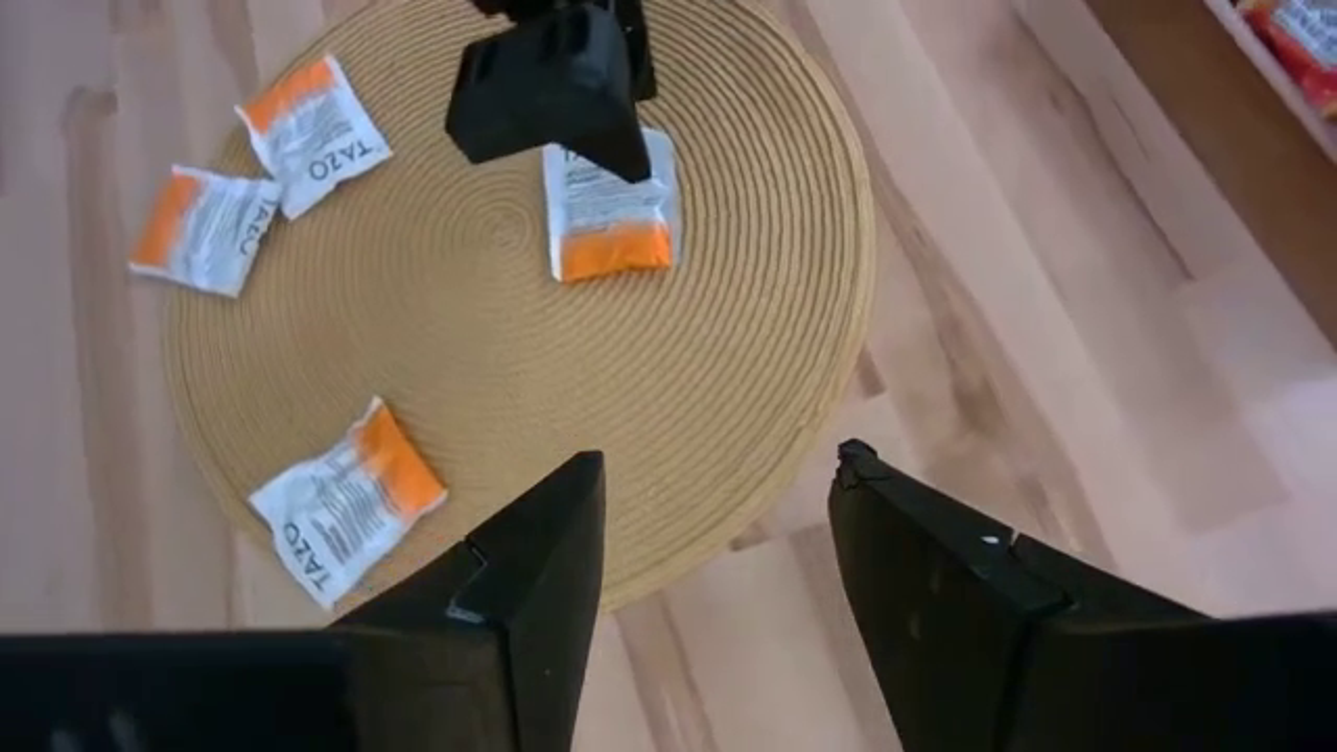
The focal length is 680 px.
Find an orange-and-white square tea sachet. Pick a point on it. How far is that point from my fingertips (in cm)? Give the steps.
Where the fingertips would meet: at (731, 486), depth ≈ 10.9 cm
Orange-and-white square tea sachet: at (318, 143), depth ≈ 36.5 cm
Ahead = object depth - fingertip depth = 36.5 - 10.9 = 25.6 cm
Right of the fingertips ≈ -19.8 cm
Down from the fingertips ≈ -14.1 cm
Straight-line distance = sqrt(ahead^2 + right^2 + down^2) = sqrt(25.6^2 + (-19.8)^2 + (-14.1)^2) = 35.3 cm
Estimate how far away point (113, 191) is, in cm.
38.3
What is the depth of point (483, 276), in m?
0.335
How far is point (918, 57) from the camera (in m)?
0.343
